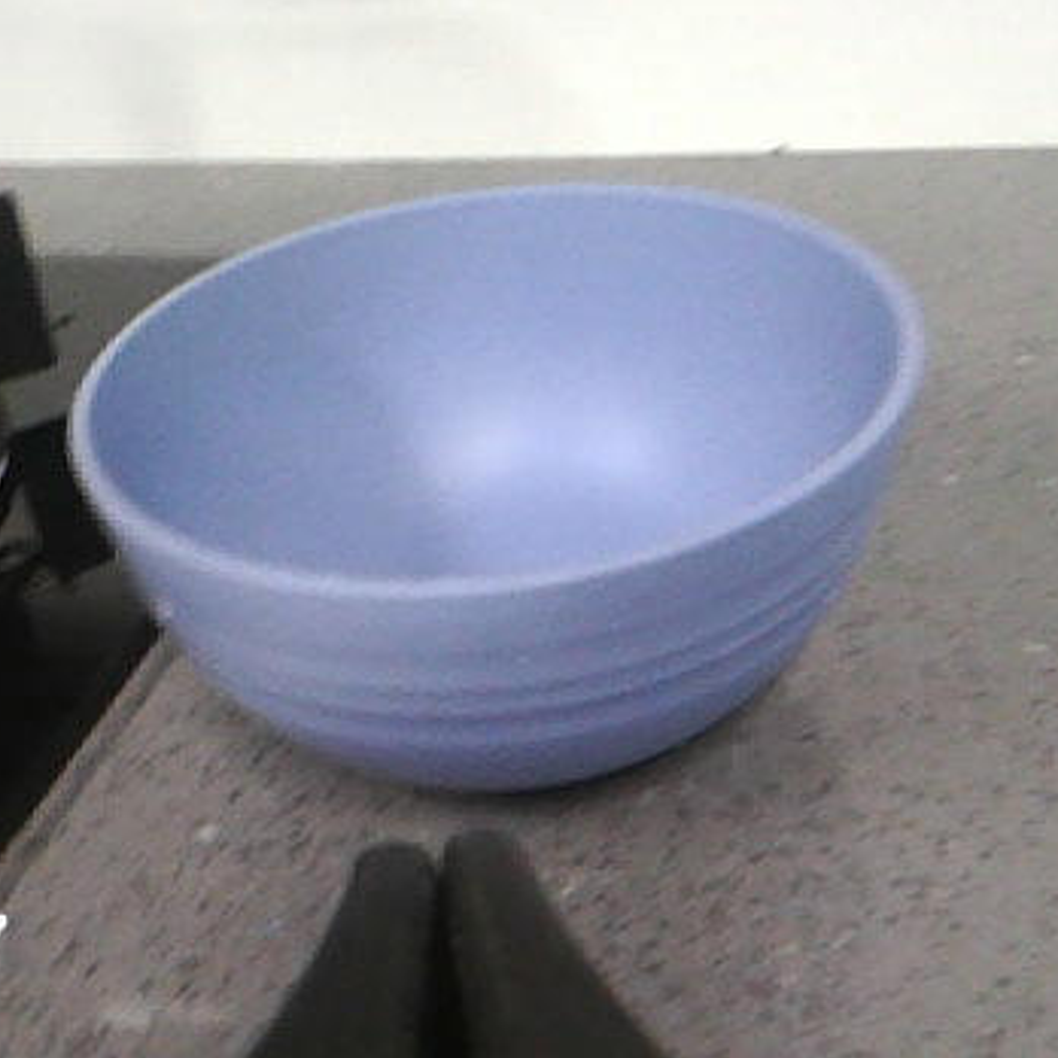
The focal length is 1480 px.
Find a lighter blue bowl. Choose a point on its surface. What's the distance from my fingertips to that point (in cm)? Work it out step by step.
Where the fingertips would meet: at (458, 947), depth ≈ 11.7 cm
Lighter blue bowl: at (494, 481), depth ≈ 33.3 cm
Forward = object depth − fingertip depth = 33.3 − 11.7 = 21.6 cm
Right of the fingertips ≈ 0.9 cm
Down from the fingertips ≈ -4.6 cm
Straight-line distance = √(forward² + right² + down²) = √(21.6² + 0.9² + (-4.6)²) = 22.1 cm
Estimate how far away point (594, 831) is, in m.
0.264
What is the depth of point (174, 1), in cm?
55.8
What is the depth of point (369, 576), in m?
0.320
